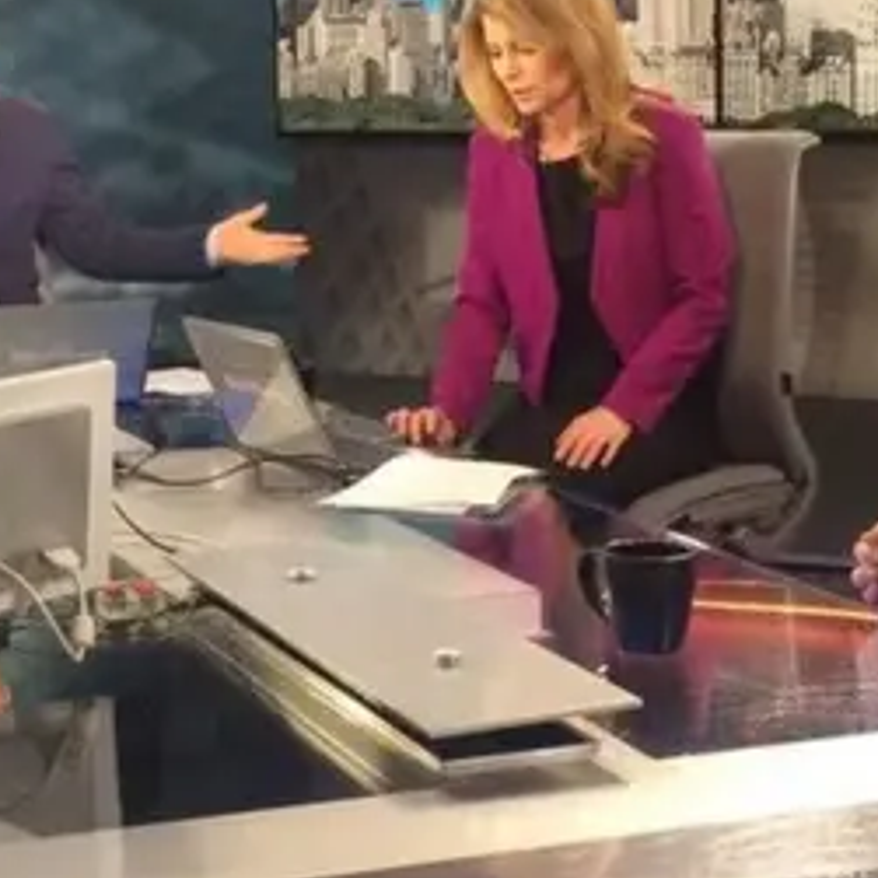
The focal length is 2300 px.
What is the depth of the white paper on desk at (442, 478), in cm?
281.2
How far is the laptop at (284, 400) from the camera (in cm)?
304.1
